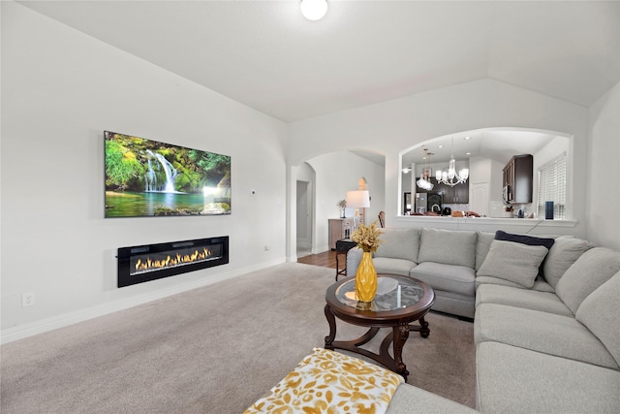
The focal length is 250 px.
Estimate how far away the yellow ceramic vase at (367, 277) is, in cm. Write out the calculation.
Edges: (366, 251), (366, 303)
Real span ≈ 40.6 cm
Span in the image = 303 - 251 = 52 px
Depth = focal length * real span / span in the image = 250 * 40.6 / 52 = 195.2 cm
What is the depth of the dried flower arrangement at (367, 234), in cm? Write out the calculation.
Edges: (350, 236), (381, 236)
Real span ≈ 25.2 cm
Span in the image = 381 - 350 = 31 px
Depth = focal length * real span / span in the image = 250 * 25.2 / 31 = 203.2 cm
